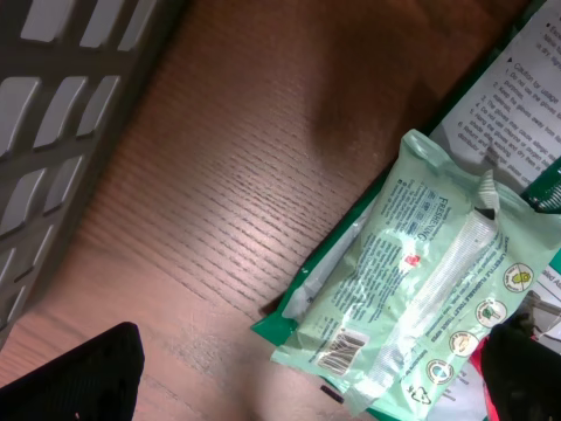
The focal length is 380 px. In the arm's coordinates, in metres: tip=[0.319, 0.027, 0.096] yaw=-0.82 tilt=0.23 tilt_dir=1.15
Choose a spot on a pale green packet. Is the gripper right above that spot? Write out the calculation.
Pale green packet: pixel (440, 267)
Spot straight below the gripper: (325, 225)
Error right in the image ≈ 0.052 m
Error up in the image ≈ -0.006 m
Image right, in the arm's axes = (cos(yaw), sin(yaw)) = (cos(-0.82), sin(-0.82)) = (0.682, -0.731)
Image up, in the arm's axes = (-sin(yaw), cos(yaw)) = (0.731, 0.682)
Move = error right × image right + error up × image up = 0.052 × (0.682, -0.731) + (-0.006) × (0.731, 0.682) = (0.031, -0.042) m
New position = tip + move = (0.319, 0.027) + (0.031, -0.042) = (0.350, -0.015) m
Length of the move = √(0.031² + (-0.042)²) = 0.052 m
Lined up (within 0.02 m)? 0.052 ≥ 0.02, so no
